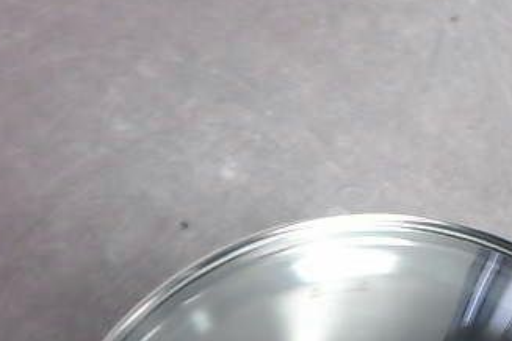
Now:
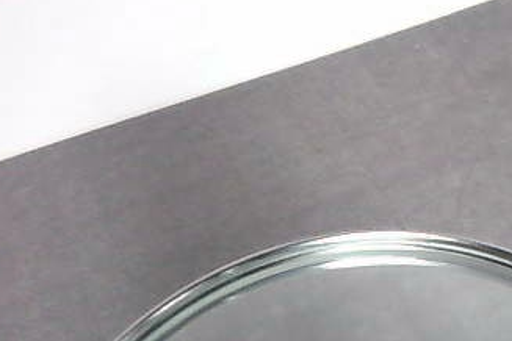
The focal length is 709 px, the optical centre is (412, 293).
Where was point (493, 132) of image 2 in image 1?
out of view
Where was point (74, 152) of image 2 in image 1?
out of view
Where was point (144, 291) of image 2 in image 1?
out of view
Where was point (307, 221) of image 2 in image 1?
out of view
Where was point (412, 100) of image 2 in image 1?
out of view
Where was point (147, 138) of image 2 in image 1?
out of view
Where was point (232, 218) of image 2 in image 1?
out of view
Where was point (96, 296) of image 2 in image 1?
out of view
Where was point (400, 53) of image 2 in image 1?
out of view
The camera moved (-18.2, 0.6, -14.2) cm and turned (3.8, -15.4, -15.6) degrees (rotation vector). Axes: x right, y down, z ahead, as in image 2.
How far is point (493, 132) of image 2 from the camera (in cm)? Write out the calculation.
In image 1: out of view, so can't triangulate
Depth by eye ≈ 56.8 cm
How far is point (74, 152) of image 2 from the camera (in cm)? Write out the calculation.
In image 1: out of view, so can't triangulate
Depth by eye ≈ 53.8 cm
